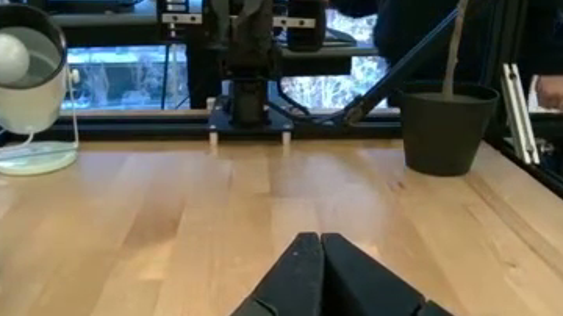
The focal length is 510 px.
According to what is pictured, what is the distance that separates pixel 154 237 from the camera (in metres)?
0.482

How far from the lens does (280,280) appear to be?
81 millimetres

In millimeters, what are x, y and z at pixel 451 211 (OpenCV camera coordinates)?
(179, 57, 544)

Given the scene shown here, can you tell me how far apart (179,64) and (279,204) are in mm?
769

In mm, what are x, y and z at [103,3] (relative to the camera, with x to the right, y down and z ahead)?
(-404, -350, 1136)

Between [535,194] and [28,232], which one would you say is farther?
[535,194]

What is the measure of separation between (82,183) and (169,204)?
0.417 feet

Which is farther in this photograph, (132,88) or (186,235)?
(132,88)

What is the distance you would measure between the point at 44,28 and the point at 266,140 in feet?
1.095

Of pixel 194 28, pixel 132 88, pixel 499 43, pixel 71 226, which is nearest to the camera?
pixel 71 226

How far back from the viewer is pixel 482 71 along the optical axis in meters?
0.748

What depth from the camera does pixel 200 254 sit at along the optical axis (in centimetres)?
45.3

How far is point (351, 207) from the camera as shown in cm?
55.2

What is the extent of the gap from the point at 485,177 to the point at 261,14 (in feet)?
1.108

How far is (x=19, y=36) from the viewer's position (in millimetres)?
582

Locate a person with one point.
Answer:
[418,8]

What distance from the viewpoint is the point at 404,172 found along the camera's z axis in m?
0.649

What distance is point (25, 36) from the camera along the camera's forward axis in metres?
0.584
